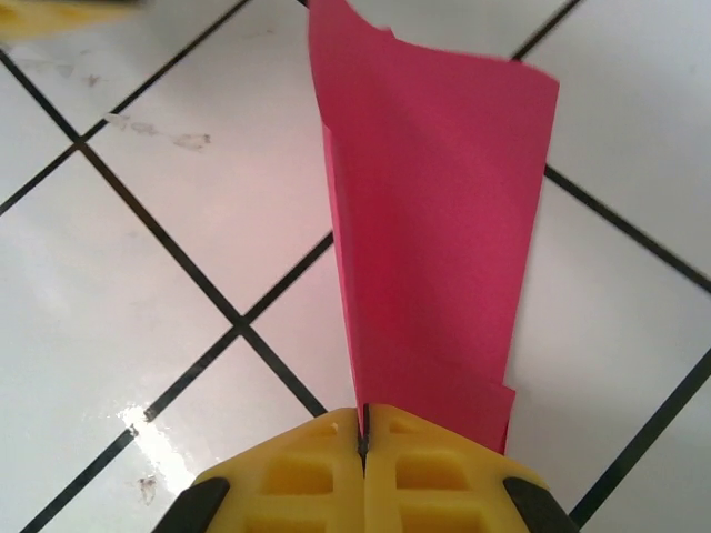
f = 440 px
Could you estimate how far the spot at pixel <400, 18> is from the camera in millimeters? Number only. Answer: 161
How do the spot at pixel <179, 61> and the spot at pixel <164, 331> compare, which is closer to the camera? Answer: spot at pixel <164, 331>
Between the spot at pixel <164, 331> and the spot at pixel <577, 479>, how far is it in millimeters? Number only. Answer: 124
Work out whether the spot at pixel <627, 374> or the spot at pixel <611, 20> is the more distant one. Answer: spot at pixel <611, 20>
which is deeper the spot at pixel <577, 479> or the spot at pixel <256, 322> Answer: spot at pixel <256, 322>
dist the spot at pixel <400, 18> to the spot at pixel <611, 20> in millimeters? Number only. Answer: 72
